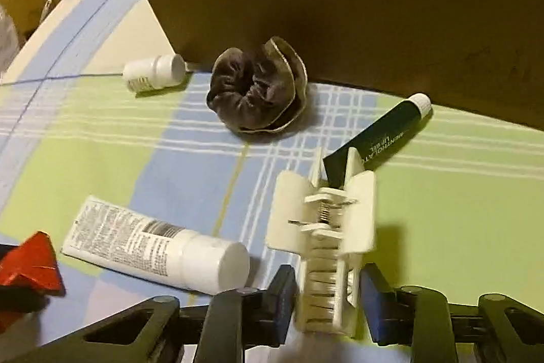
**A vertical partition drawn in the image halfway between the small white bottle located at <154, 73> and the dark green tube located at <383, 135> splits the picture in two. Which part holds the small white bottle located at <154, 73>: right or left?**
Left.

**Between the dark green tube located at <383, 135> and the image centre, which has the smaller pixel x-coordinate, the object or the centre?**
The centre.

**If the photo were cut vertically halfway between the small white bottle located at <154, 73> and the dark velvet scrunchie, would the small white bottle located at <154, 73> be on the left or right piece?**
Left.

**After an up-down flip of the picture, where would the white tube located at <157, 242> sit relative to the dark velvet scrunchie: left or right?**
Left.

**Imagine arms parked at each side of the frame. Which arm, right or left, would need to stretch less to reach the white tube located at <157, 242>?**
Left.

